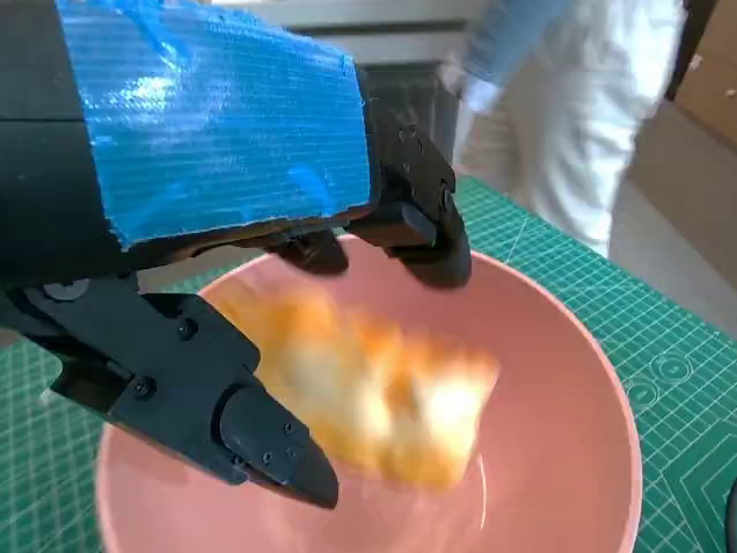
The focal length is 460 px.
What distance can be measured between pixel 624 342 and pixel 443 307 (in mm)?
151

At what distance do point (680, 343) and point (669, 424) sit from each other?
72 millimetres

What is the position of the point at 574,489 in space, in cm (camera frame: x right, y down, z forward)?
(8.0, 8.3, 17.4)

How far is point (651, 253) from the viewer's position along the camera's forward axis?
1.497 m

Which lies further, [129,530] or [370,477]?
[370,477]

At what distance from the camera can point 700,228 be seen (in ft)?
5.200

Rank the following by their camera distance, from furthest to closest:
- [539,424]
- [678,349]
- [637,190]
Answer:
[637,190], [678,349], [539,424]

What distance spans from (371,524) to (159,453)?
108 mm

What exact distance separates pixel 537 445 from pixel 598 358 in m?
0.052

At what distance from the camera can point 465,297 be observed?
0.246 meters

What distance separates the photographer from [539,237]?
0.408m

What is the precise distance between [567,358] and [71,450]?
0.274 m

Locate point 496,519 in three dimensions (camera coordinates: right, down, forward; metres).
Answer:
(0.059, 0.112, 0.207)

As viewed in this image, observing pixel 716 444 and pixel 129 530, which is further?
pixel 716 444

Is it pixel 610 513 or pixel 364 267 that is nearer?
pixel 610 513

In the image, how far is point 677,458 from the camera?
9.80 inches

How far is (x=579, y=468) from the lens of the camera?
17.6cm

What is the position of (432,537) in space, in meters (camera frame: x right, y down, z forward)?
(0.031, 0.124, 0.214)

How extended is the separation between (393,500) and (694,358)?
22.4 centimetres

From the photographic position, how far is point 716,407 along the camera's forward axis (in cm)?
27.2

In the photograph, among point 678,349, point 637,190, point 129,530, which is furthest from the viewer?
point 637,190

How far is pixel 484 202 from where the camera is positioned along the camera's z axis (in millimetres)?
454

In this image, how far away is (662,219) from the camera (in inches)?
64.31
